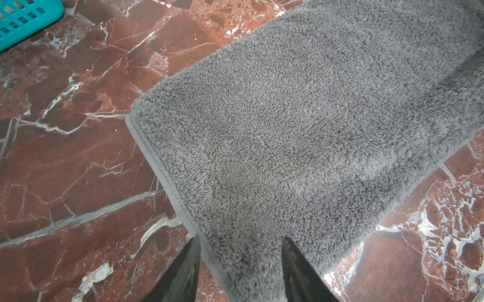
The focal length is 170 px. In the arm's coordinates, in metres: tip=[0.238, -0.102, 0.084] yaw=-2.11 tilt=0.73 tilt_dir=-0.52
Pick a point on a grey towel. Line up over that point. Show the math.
Grey towel: pixel (288, 137)
Where the gripper would land: (240, 235)
Gap right in the image ~ 0.042 m
Gap up in the image ~ 0.073 m
Image right, in the arm's axes = (cos(yaw), sin(yaw)) = (cos(-2.11), sin(-2.11)) = (-0.513, -0.858)
Image up, in the arm's axes = (-sin(yaw), cos(yaw)) = (0.858, -0.513)
Move = gap right * image right + gap up * image up = 0.042 * (-0.513, -0.858) + 0.073 * (0.858, -0.513) = (0.041, -0.073) m
Goal = tip + move = (0.238, -0.102) + (0.041, -0.073) = (0.279, -0.175) m
Length of the move = sqrt(0.041**2 + (-0.073)**2) = 0.084 m
Already lined up (within 0.02 m)? 0.084 >= 0.02, so no
